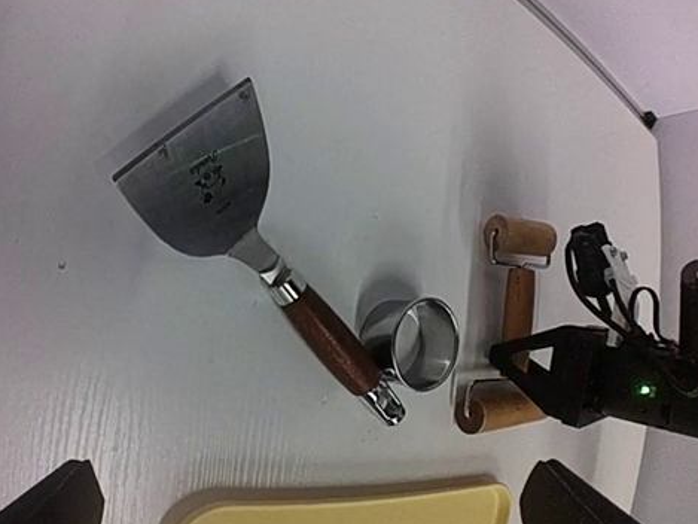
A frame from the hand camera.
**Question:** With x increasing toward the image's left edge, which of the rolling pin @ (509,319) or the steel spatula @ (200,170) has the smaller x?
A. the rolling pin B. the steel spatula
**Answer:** A. the rolling pin

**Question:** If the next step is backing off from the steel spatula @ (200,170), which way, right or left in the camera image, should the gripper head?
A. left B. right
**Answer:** B. right

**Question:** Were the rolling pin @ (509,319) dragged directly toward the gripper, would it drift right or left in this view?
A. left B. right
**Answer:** A. left

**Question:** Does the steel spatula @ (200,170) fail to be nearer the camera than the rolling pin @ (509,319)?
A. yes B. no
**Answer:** B. no

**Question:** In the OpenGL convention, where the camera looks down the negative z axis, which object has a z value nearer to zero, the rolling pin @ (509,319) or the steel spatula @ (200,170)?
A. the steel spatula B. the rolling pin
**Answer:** A. the steel spatula

